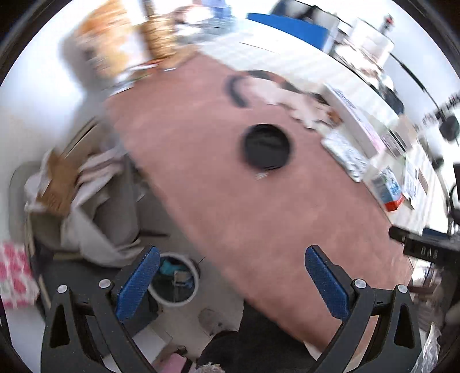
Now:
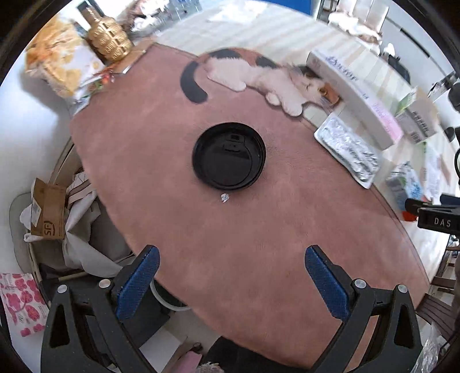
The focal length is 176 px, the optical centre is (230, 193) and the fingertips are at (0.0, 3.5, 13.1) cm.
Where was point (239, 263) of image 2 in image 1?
[268, 226]
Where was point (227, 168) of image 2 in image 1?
[264, 154]
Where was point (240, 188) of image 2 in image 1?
[272, 170]
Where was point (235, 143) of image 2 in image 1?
[270, 138]
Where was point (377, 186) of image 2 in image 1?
[365, 182]
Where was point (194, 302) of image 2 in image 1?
[228, 261]
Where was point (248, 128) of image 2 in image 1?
[280, 130]
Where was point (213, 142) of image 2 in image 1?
[255, 135]
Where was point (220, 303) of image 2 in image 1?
[251, 261]
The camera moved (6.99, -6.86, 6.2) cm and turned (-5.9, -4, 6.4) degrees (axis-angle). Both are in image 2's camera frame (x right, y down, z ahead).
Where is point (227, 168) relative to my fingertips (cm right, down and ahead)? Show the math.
Match in image 1: (264, 154)
Lens distortion: small
With the camera's turn undone = (264, 154) rotated by (5.9, 4, -6.4) degrees = (272, 129)
Parallax in x = 272 - 227 = 45 px
Pixels from centre = 272 - 230 = 42 px
Depth = (focal length * move right - pixels from centre * move ahead) / parallax = (176 * 6.99 - 42 * 6.2) / 45 = (1230.24 - 260.4) / 45 = 969.84 / 45 = 21.6 cm
Right of the camera = (x - centre x) * depth / focal length = (227 - 230) * 21.6 / 176 = -0.4 cm
Down from the camera = (y - centre y) * depth / focal length = (168 - 193) * 21.6 / 176 = -3.1 cm
From the fingertips = (right, down, depth) - fingertips = (-0.4, -3.1, 21.6) - (0.0, 3.5, 13.1) = (-0.4, -6.6, 8.5) cm
Is that point where the fingertips would close? no
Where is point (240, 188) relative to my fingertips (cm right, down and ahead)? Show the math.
Match in image 1: (272, 170)
Lens distortion: small
With the camera's turn undone = (272, 170) rotated by (5.9, 4, -6.4) degrees = (282, 145)
Parallax in y = 145 - 188 = -43 px
Pixels from centre = 145 - 193 = -48 px
Depth = (focal length * move down - pixels from centre * move ahead) / parallax = (176 * (-6.86) - (-48) * 6.2) / (-43) = (-1207.36 - (-297.6)) / (-43) = -909.76 / (-43) = 21.2 cm
Right of the camera = (x - centre x) * depth / focal length = (240 - 230) * 21.2 / 176 = 1.2 cm
Down from the camera = (y - centre y) * depth / focal length = (188 - 193) * 21.2 / 176 = -0.6 cm
From the fingertips = (right, down, depth) - fingertips = (1.2, -0.6, 21.2) - (0.0, 3.5, 13.1) = (1.2, -4.1, 8.1) cm
Is that point where the fingertips would close? no
